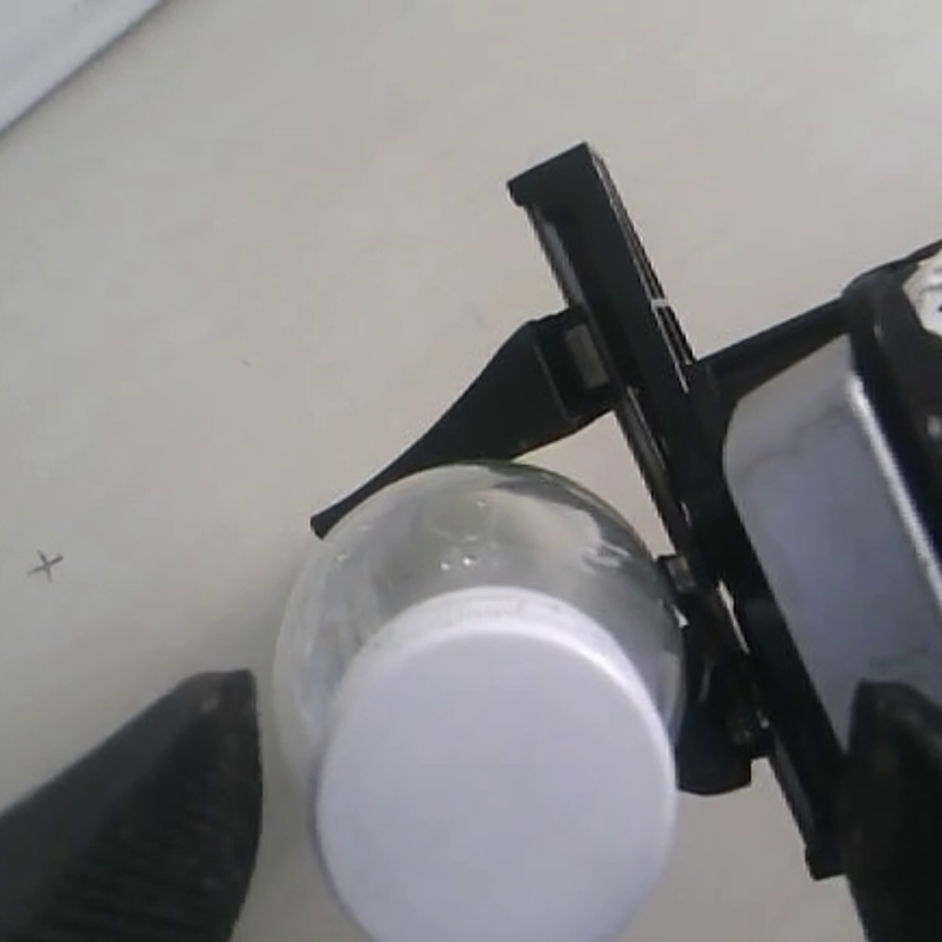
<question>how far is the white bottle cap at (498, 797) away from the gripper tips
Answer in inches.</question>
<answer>I estimate 0.6 in.</answer>
